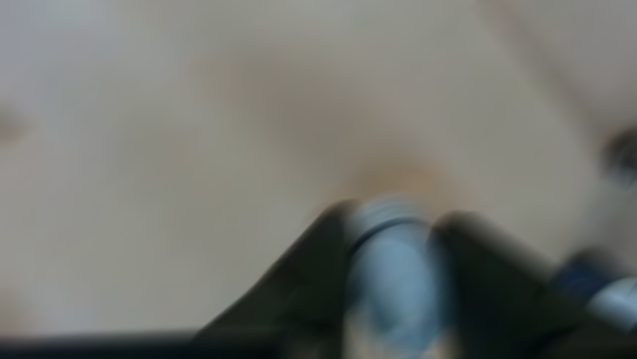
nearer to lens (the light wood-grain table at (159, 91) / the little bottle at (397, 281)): The little bottle
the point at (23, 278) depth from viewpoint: 18 centimetres
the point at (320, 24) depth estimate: 16 centimetres
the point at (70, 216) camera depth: 17 centimetres
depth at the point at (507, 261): 8 centimetres
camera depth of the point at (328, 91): 16 centimetres
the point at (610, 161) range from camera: 16 centimetres
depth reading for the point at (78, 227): 17 centimetres
